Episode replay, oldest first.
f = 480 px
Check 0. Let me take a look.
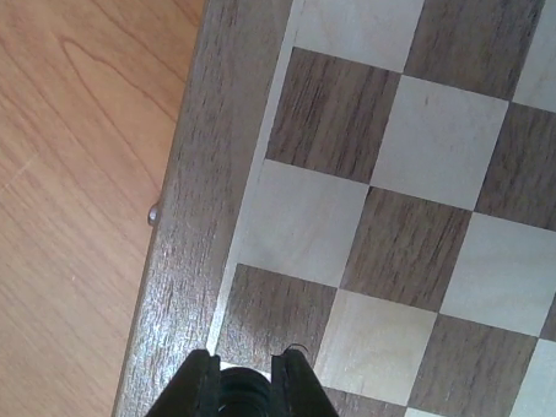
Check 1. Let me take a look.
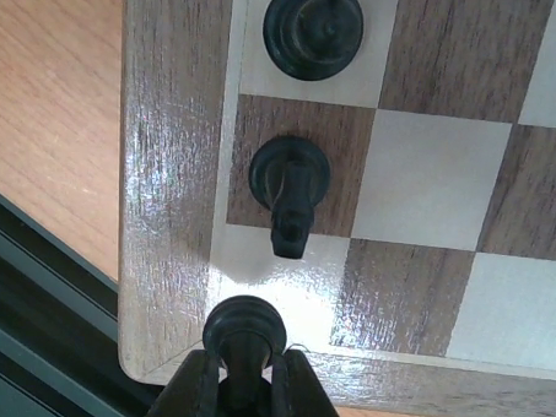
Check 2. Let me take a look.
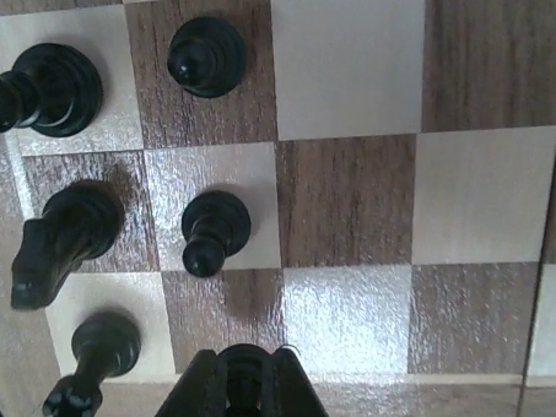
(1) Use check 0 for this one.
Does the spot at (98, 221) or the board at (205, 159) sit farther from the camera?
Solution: the spot at (98, 221)
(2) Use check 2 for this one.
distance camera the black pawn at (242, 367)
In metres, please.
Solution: roughly 0.100 m
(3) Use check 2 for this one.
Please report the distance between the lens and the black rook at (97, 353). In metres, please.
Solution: roughly 0.112 m
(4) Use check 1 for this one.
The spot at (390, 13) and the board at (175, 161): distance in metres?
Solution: roughly 0.055 m
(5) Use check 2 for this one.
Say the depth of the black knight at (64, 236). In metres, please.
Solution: roughly 0.095 m
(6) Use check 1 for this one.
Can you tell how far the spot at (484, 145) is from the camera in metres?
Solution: roughly 0.108 m
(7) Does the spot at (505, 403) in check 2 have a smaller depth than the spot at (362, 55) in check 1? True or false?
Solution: false
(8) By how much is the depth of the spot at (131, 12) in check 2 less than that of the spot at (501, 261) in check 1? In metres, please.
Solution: 0.021 m
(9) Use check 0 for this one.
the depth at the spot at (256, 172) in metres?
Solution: roughly 0.133 m
